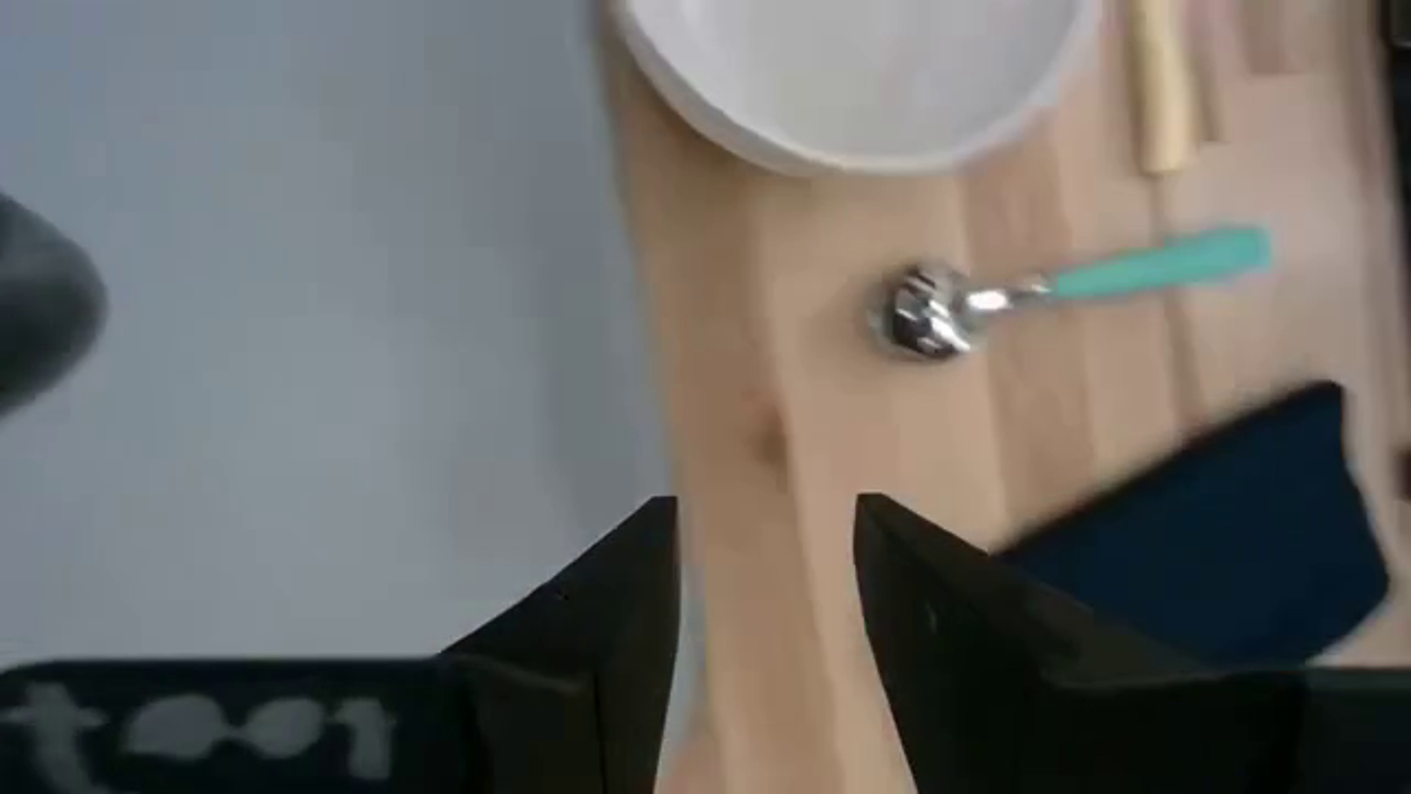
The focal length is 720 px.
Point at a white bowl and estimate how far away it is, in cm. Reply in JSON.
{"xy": [865, 87], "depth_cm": 27.0}
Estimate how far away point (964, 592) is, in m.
0.073
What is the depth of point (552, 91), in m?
0.238
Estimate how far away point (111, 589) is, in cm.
21.0
